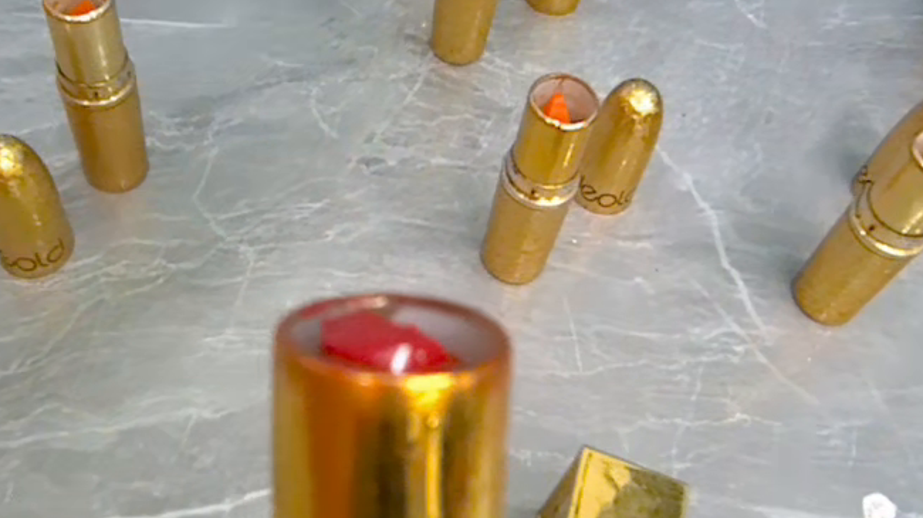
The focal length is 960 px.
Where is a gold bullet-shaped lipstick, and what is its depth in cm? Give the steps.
Pixel: (536, 190)
Opposite edges: (503, 280), (576, 77)
Apparent span = √((576 - 503)² + (280 - 77)²) = 216 px
Real span ≈ 5.7 cm
Distance from the camera = focal length · real span / apparent span = 960 · 5.7 / 216 = 25.3 cm
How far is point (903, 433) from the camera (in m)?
0.247
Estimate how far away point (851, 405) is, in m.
0.250
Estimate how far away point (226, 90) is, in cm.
29.0
